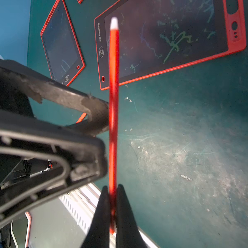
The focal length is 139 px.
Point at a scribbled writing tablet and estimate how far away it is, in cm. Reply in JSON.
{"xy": [190, 31], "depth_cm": 18.6}
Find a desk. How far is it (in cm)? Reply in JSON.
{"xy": [211, 150], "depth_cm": 17.6}
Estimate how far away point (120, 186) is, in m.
0.09
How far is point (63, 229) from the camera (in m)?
0.41
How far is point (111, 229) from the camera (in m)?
0.08
